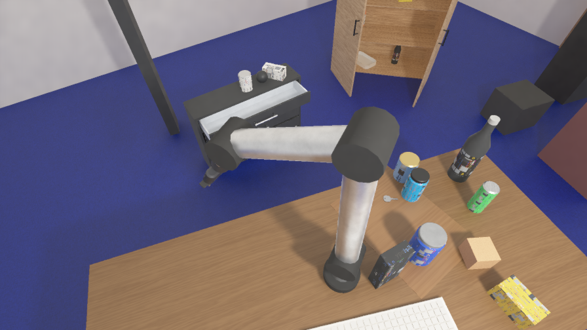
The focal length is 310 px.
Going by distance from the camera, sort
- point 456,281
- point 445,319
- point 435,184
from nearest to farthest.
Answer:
point 445,319 → point 456,281 → point 435,184

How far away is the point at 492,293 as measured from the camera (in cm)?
92.0

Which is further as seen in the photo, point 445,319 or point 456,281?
point 456,281

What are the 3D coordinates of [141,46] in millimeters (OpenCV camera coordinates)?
(-887, -691, 1801)

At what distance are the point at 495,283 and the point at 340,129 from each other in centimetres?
82.1

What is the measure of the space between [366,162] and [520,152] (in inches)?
90.48

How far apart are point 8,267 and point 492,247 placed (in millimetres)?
2368

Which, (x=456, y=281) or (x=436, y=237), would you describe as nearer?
(x=436, y=237)

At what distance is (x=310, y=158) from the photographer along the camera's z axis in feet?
1.848

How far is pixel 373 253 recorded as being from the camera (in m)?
1.022

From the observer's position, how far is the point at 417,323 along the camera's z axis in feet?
2.870

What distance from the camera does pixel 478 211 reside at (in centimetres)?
109.4

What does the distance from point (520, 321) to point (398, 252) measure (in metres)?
0.410

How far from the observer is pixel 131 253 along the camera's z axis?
3.389 feet

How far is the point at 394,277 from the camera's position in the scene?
3.169 feet

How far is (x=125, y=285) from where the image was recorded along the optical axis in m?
0.969

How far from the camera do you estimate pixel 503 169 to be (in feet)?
6.916

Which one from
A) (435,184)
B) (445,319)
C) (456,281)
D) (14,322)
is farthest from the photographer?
(14,322)

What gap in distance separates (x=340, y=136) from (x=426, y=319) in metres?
0.684

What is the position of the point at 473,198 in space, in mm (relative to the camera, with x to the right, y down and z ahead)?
(632, 119, 1083)

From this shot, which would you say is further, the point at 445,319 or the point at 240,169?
the point at 240,169

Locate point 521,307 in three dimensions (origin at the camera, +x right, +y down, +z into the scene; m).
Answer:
(0.627, 0.392, 0.848)

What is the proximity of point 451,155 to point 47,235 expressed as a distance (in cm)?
225.4
